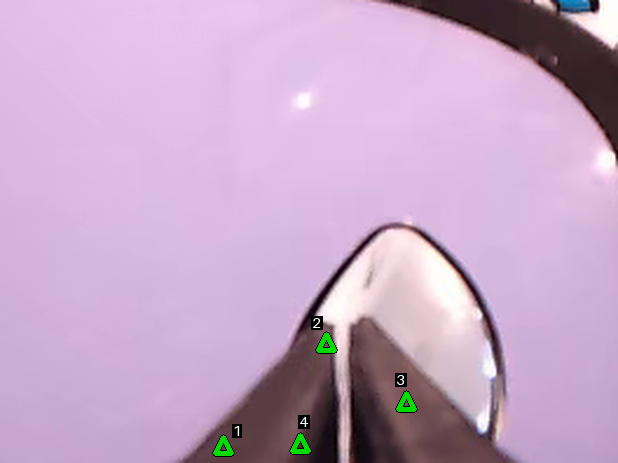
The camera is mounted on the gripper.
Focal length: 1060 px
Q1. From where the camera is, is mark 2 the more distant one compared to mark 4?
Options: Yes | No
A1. Yes

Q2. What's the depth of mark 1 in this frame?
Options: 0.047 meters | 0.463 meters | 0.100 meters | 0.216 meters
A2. 0.100 meters

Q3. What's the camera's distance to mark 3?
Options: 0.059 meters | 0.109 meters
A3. 0.109 meters

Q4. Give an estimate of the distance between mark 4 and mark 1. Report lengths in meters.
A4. 0.007 meters

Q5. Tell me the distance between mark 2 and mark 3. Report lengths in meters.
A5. 0.018 meters

